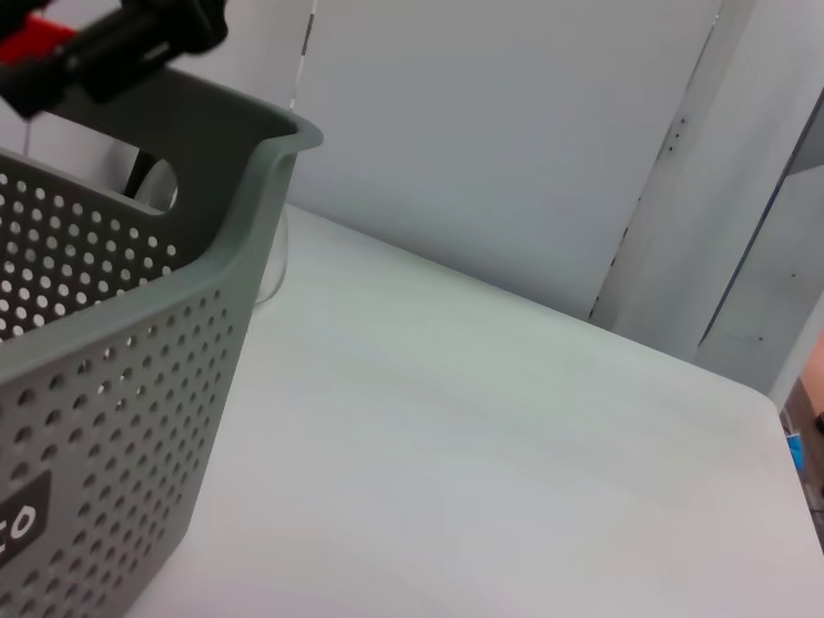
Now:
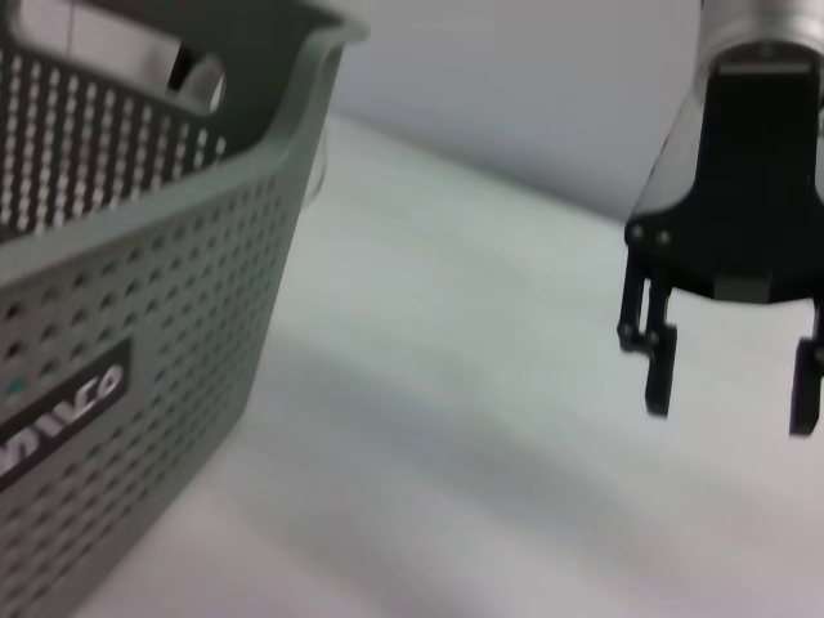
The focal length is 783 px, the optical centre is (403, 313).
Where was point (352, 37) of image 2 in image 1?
[305, 146]
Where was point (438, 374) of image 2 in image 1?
[397, 486]
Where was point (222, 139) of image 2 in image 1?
[171, 247]
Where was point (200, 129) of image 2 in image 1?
[149, 237]
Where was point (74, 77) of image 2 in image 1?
[21, 181]
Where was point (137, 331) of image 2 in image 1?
[56, 464]
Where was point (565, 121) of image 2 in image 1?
[525, 224]
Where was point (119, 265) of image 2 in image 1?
[37, 395]
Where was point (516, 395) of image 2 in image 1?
[480, 509]
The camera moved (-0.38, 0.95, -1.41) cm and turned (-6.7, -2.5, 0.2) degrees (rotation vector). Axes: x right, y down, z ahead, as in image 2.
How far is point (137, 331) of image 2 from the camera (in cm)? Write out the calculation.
Same point in image 1: (56, 464)
Lens distortion: small
With the camera's turn undone = (56, 464) rotated by (6.7, 2.5, -0.2) degrees = (101, 370)
Disparity in y = 370 − 331 = 39 px
Pixels from centre = 370 − 313 = 57 px
Depth = (focal length × move down − pixels from centre × move ahead) ÷ disparity = (783 × 0.95 − 57 × (-1.41)) ÷ 39 = (743.85 − (-80.37)) ÷ 39 = 824.22 ÷ 39 = 21.1 cm
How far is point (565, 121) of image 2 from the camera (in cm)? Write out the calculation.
Same point in image 1: (525, 224)
Lens distortion: small
With the camera's turn undone = (525, 224) rotated by (6.7, 2.5, -0.2) degrees = (563, 128)
Disparity in y = 128 − 121 = 7 px, too small to triangulate
Depth by eye ≈ 84.0 cm
